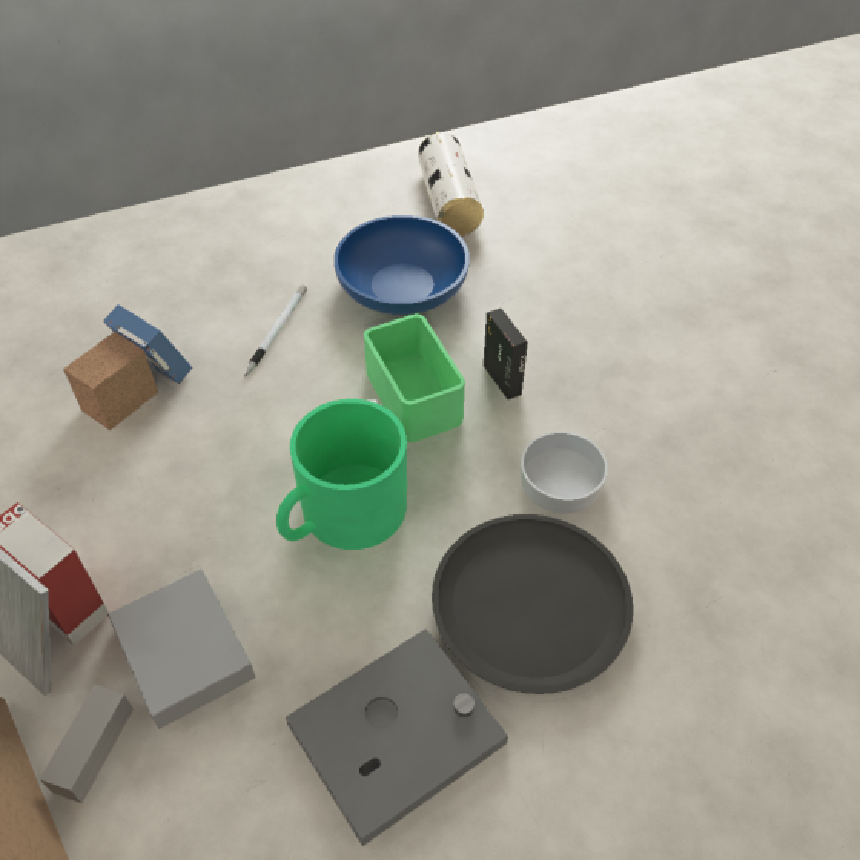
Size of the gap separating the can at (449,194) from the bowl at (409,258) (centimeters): 2cm
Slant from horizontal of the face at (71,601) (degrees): 90 degrees
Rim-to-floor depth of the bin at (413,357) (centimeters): 5cm
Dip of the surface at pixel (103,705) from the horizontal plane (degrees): 0 degrees
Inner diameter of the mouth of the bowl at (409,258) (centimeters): 13cm
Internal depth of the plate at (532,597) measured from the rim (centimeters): 1cm
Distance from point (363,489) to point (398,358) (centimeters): 23cm
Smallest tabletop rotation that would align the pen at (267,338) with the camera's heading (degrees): 20 degrees
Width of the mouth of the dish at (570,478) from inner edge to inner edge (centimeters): 7cm
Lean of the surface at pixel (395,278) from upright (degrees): 90 degrees
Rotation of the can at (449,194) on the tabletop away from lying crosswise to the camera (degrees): 80 degrees
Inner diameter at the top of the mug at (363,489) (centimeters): 8cm
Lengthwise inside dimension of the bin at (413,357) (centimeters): 10cm
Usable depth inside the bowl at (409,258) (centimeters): 4cm
